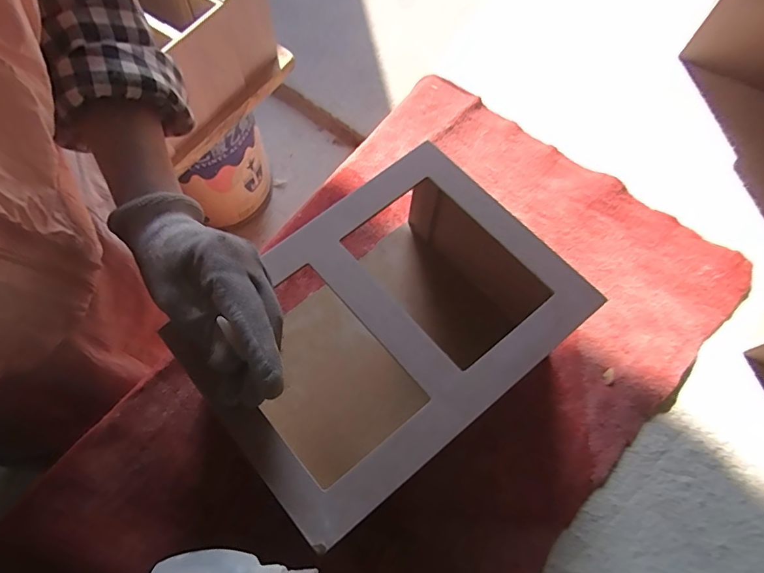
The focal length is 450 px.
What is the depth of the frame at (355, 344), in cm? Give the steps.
Edges: (237, 447), (506, 208)
True size: about 31.0 cm
Apparent size = sqrt((506 - 237)^2 + (447 - 208)^2) = 360 px
Depth = focal length * true size / apparent size = 450 * 31.0 / 360 = 38.8 cm
